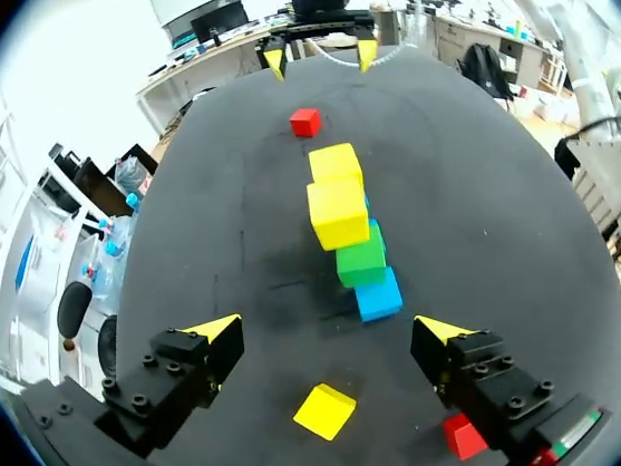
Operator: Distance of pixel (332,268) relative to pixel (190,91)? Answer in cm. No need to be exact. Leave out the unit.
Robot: 345
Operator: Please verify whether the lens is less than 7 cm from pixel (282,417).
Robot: no
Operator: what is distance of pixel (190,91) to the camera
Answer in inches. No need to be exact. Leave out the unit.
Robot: 98
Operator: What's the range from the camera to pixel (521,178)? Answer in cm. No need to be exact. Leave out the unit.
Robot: 20
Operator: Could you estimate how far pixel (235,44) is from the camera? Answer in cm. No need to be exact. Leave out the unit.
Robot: 160
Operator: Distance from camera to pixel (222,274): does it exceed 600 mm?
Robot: no
